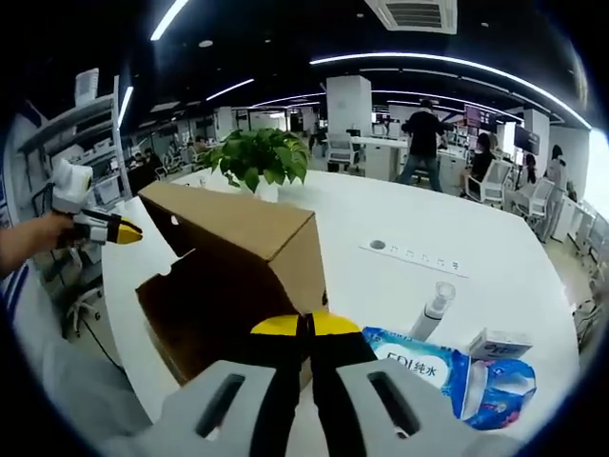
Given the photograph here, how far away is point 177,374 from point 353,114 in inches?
229.45

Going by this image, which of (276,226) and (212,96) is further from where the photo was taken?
(212,96)

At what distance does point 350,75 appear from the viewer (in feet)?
14.045

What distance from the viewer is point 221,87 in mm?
4418

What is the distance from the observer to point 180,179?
54.66 inches

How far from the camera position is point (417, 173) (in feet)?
7.981

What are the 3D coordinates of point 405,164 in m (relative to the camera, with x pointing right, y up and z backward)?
(1.388, 0.841, -2.433)

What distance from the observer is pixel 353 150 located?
121.18 inches

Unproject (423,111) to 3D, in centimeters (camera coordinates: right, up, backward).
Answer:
(152.3, 145.4, -194.0)

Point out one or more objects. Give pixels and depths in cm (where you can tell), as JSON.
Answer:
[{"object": "spray bottle", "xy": [433, 314], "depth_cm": 19.5}, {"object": "socket strip", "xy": [420, 260], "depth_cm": 41.4}, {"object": "blue soft pack", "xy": [447, 366], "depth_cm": 16.0}, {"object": "small white carton", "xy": [499, 345]}]

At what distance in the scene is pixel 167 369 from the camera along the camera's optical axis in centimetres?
19.9

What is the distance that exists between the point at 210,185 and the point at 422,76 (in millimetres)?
5682

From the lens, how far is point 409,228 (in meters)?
0.539

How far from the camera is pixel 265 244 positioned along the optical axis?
0.271 ft

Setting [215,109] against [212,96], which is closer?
[212,96]

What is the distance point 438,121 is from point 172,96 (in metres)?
6.282

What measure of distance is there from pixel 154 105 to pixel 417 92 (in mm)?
7848

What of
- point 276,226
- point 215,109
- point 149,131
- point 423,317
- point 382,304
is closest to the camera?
point 276,226
